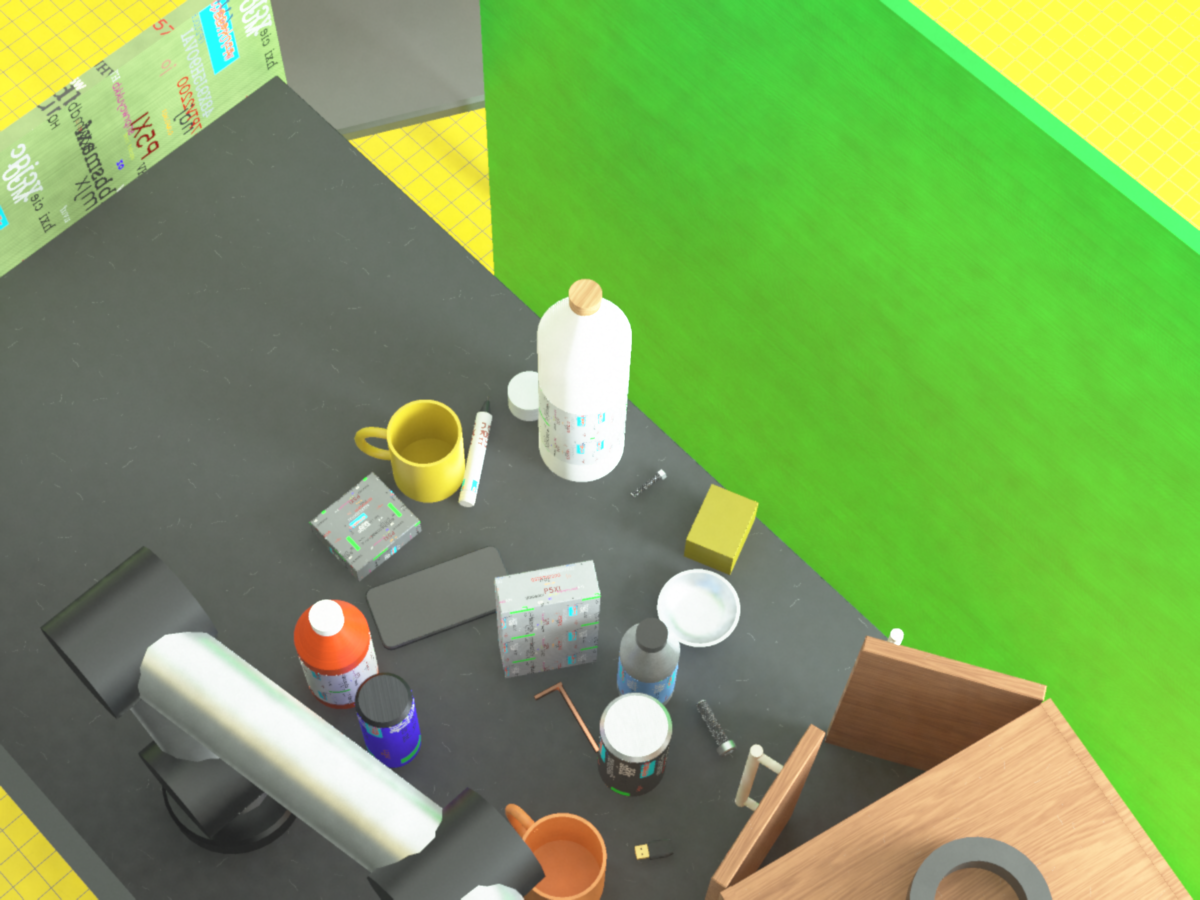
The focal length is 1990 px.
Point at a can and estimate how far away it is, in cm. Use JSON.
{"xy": [388, 719], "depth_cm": 179.9}
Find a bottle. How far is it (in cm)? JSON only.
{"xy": [582, 383], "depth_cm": 185.5}
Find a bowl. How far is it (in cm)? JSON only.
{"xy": [699, 607], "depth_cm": 199.1}
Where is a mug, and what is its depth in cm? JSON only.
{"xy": [563, 855], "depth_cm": 188.0}
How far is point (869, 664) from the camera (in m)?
1.722
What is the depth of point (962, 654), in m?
2.724
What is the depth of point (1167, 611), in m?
2.216
